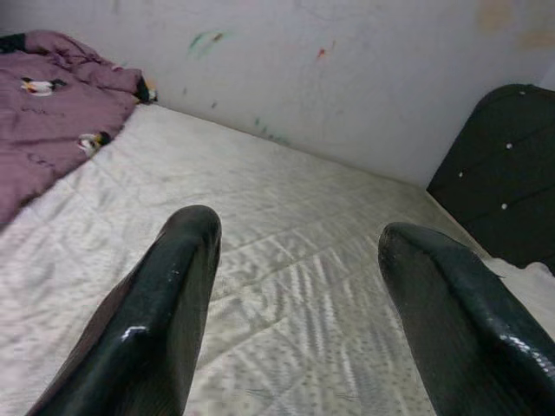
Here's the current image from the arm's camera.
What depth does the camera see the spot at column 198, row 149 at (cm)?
108.1 cm, roughly.
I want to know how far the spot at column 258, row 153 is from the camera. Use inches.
48.6 in.
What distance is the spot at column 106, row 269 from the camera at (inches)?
22.2 in.
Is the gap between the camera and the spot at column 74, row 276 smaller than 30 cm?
no
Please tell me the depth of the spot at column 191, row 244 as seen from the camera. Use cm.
Looks like 7.4 cm.
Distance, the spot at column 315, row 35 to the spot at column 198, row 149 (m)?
roughly 0.603 m
